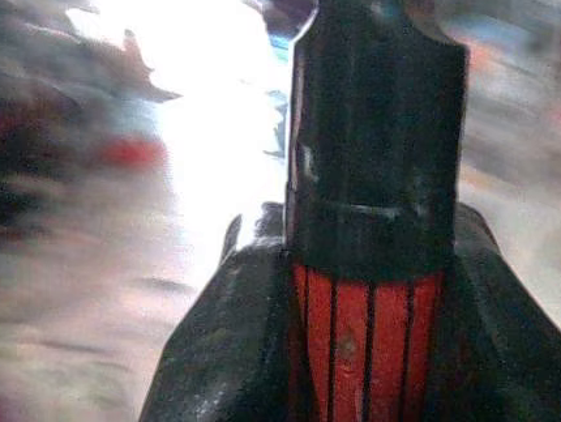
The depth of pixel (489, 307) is 6.4 cm.
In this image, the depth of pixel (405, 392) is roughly 7.3 cm.
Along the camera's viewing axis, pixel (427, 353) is 7.3 cm out.
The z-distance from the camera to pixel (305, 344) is 7.4 cm.
